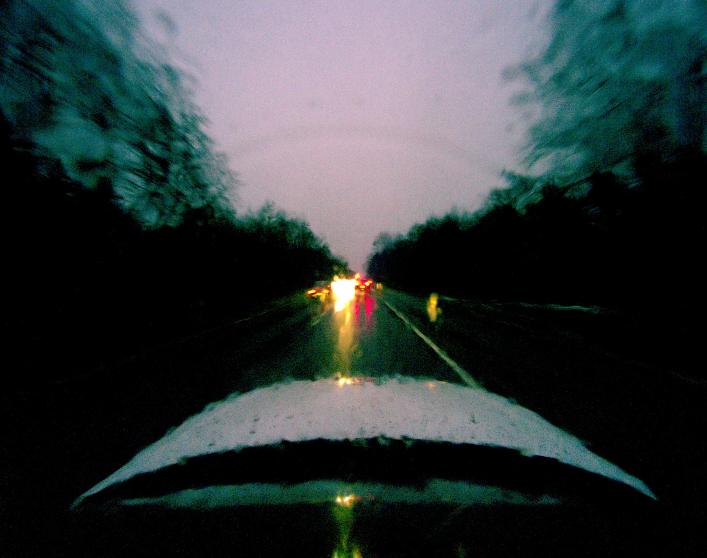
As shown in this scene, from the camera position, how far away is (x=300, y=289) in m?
44.2

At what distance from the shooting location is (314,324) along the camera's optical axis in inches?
373

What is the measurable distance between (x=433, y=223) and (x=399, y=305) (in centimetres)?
1761

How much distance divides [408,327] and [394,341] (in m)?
2.12

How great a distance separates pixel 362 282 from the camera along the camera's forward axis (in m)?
24.5

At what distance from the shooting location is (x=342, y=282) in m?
52.4

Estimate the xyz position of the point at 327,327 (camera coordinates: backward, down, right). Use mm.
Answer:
(-8319, 1568, -977)

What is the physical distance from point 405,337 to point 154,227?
14.9m

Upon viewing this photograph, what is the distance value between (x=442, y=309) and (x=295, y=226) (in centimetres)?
4271

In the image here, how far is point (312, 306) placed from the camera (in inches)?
869

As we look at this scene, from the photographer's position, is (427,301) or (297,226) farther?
(297,226)

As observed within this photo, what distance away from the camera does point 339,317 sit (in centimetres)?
1053

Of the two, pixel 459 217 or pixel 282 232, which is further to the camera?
pixel 282 232

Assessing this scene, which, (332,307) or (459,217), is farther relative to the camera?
(459,217)

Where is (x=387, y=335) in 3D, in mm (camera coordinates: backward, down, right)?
(-7306, 1578, 802)

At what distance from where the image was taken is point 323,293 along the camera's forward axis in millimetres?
22160

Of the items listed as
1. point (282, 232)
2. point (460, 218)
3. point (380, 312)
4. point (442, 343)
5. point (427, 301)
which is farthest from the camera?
point (282, 232)

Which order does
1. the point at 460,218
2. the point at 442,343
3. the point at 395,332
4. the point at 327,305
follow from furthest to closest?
the point at 460,218, the point at 327,305, the point at 395,332, the point at 442,343

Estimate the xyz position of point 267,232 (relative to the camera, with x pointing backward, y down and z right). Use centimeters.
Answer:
(-3812, -634, -1302)

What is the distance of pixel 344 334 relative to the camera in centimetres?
753

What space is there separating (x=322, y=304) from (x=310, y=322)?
42.5ft

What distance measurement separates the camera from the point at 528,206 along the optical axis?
1430 cm

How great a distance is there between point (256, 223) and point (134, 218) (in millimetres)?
28508
